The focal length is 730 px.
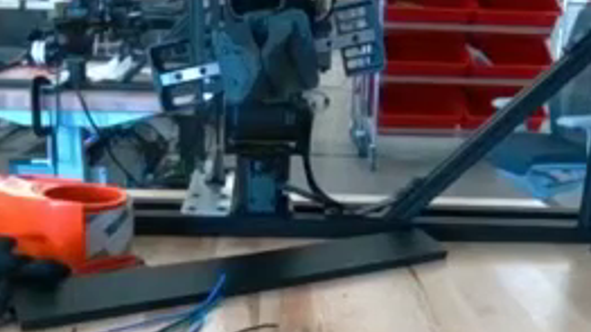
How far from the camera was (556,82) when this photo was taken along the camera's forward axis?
693 millimetres

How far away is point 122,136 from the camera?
277.8cm

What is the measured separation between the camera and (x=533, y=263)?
0.690 meters

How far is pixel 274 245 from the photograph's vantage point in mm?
736

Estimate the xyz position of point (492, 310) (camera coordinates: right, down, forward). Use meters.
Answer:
(0.161, 0.117, 0.581)

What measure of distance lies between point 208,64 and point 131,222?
0.190 metres

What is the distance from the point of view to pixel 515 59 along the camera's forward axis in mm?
3318

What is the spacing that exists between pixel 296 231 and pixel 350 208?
6.6 cm

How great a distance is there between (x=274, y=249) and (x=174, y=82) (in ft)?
0.691

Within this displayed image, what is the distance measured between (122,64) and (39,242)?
82.39 inches

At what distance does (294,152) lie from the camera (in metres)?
0.749

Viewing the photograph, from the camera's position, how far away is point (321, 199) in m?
0.791

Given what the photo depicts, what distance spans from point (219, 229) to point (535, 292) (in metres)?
0.317

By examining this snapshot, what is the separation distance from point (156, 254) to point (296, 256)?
5.32 inches

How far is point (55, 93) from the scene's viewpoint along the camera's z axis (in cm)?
241.2

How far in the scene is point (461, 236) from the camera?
29.37 inches

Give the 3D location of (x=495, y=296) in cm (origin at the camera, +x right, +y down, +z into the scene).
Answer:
(17.0, 11.1, 60.7)

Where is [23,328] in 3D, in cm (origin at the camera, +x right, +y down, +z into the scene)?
(-20.0, 12.0, 53.4)
